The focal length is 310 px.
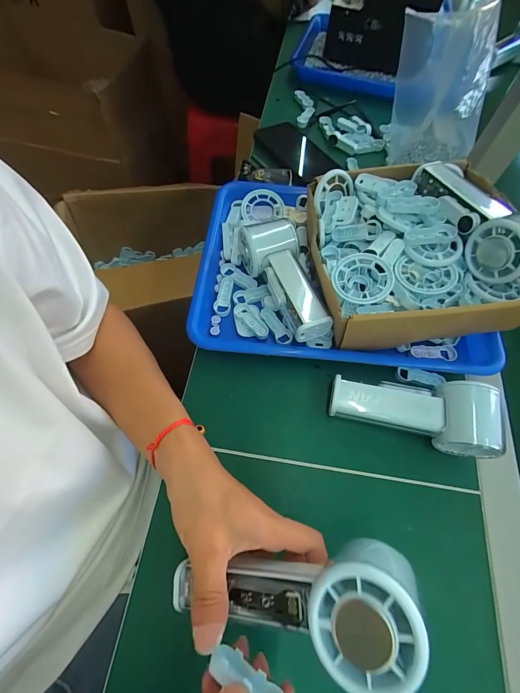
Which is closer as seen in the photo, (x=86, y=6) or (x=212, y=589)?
(x=212, y=589)

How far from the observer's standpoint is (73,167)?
1.005 meters

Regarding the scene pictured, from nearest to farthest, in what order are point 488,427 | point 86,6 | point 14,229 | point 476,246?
point 14,229 → point 488,427 → point 476,246 → point 86,6

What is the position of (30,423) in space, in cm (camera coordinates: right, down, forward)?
(-13.3, 4.5, 18.6)

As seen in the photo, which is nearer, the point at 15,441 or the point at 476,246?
the point at 15,441

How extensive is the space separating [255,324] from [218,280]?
7.5cm

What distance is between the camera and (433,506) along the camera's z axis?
11.13 inches

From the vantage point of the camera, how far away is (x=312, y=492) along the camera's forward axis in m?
0.288

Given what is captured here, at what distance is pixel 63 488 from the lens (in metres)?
0.213

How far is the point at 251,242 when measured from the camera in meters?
0.349

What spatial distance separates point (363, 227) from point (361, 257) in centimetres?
4.2

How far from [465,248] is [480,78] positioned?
0.731 feet

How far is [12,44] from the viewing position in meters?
1.004

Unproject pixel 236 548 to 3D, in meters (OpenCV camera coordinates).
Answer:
(-0.015, 0.132, 0.205)

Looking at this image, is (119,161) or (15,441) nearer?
(15,441)

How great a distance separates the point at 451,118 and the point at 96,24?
102.4cm

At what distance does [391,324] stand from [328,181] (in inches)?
6.71

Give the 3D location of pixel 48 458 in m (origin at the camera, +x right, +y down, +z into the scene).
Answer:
(-0.132, 0.070, 0.200)

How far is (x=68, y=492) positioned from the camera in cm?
21.8

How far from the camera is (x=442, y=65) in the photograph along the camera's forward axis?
1.265 ft

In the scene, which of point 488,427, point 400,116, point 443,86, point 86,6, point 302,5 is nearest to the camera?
point 488,427

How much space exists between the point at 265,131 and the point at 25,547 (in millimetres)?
579

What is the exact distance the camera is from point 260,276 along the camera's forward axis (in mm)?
372
